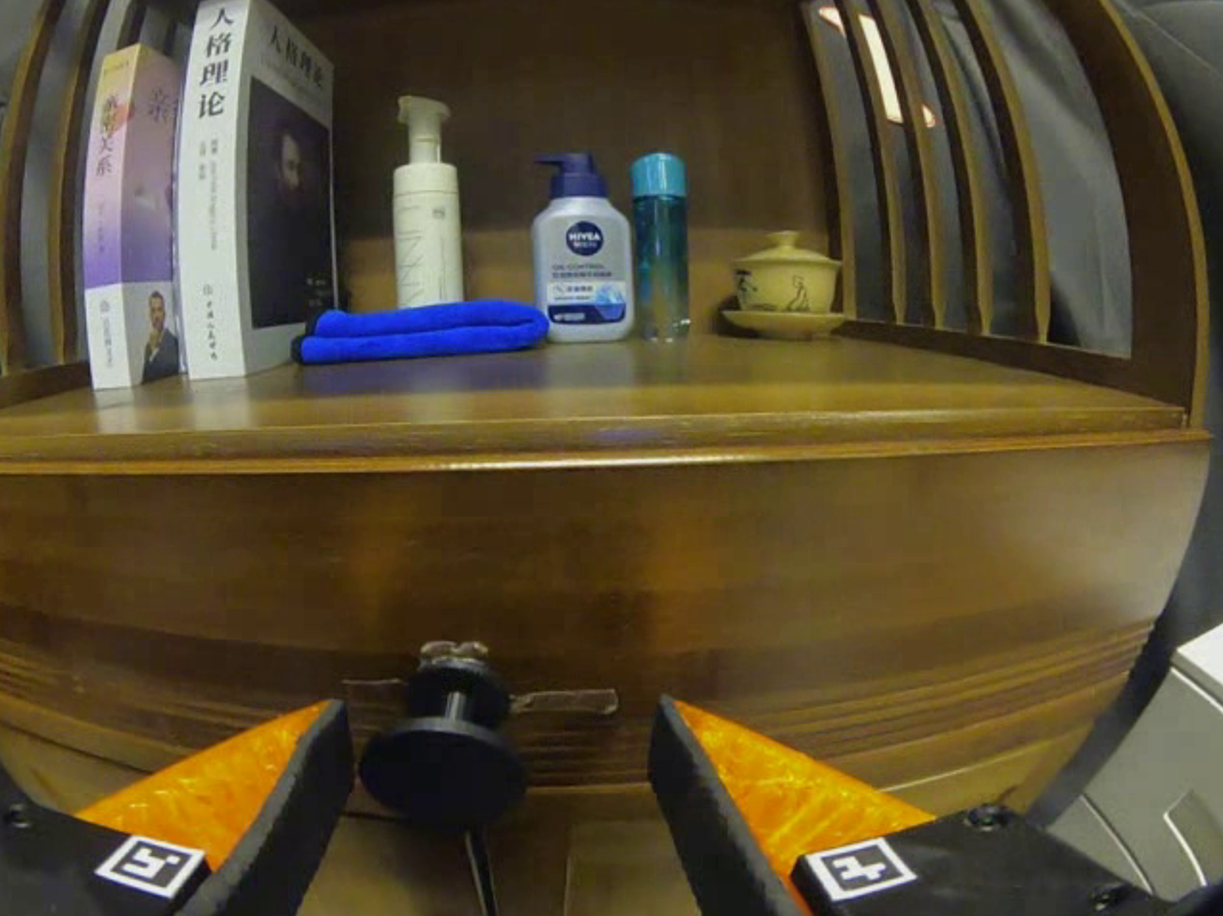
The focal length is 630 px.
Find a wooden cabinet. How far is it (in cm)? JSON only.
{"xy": [43, 594], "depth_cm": 16.3}
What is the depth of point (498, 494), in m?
0.15
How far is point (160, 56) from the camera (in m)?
0.25
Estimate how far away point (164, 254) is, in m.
0.30
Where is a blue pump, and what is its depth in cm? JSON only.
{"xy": [582, 252], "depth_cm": 35.7}
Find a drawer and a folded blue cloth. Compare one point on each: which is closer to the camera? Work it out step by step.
Drawer: pixel (811, 594), depth ~ 15.0 cm
Folded blue cloth: pixel (423, 329), depth ~ 32.9 cm
Compare the depths: 15.0 < 32.9
Closer to the camera: drawer
